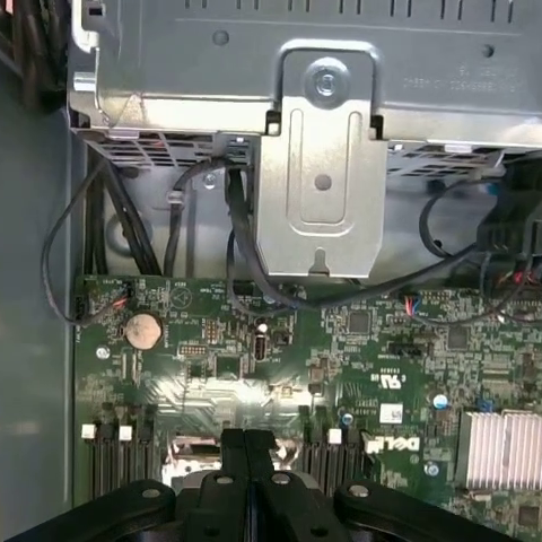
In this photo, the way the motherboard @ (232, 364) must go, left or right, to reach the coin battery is left.
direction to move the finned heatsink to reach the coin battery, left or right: left
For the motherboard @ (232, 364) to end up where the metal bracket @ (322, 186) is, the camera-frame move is 32 millimeters to the right, 85 millimeters up and 89 millimeters back.
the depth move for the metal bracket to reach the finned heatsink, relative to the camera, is farther
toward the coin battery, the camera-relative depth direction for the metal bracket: farther
